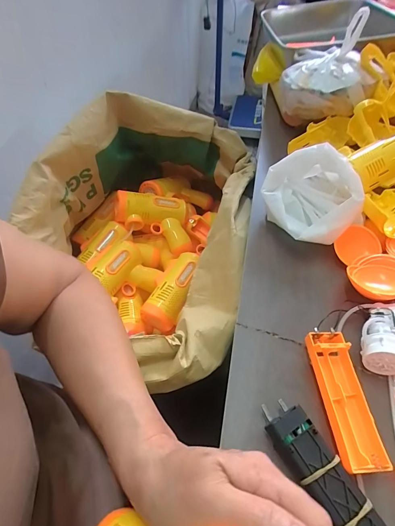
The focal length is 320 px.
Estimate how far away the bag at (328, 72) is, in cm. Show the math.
Edges: (272, 91), (370, 12)
Actual span ≈ 20.3 cm
Apparent span = √((370 − 272)² + (91 − 12)²) = 126 px
Depth = focal length × actual span ÷ apparent span = 320 × 20.3 ÷ 126 = 51.6 cm
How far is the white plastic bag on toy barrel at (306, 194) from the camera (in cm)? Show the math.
Edges: (261, 194), (364, 194)
Actual span ≈ 12.7 cm
Apparent span = 364 − 261 = 103 px
Depth = focal length × actual span ÷ apparent span = 320 × 12.7 ÷ 103 = 39.5 cm
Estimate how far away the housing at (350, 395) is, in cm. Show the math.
Edges: (321, 332), (370, 473)
Actual span ≈ 12.7 cm
Apparent span = √((370 − 321)² + (473 − 332)²) = 149 px
Depth = focal length × actual span ÷ apparent span = 320 × 12.7 ÷ 149 = 27.3 cm
